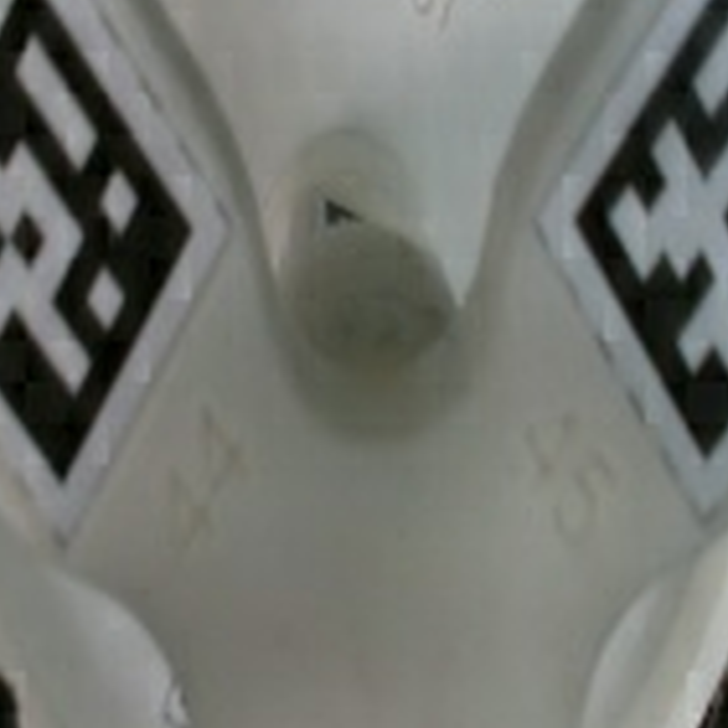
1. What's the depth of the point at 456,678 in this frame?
8.7 cm
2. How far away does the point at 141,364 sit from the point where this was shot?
8.1 cm
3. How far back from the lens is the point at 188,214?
7.9 cm
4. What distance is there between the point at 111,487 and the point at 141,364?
0.8 cm
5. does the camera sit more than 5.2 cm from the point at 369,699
yep
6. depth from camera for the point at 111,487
8.2 cm
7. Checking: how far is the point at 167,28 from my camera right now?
8.2 cm
